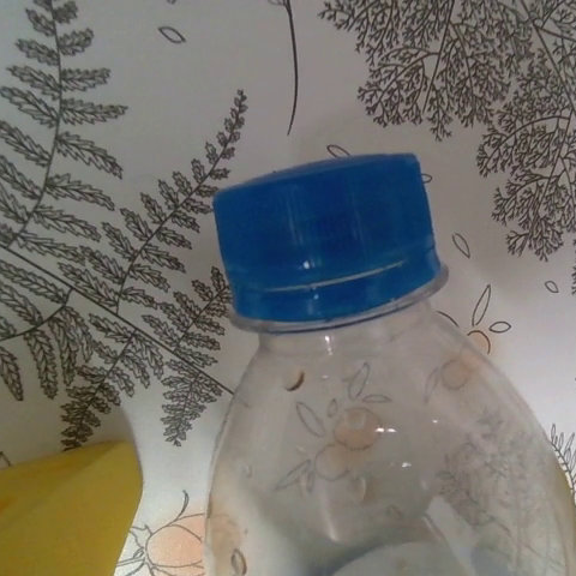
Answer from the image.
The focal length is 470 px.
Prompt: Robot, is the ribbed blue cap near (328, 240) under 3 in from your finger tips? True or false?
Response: true

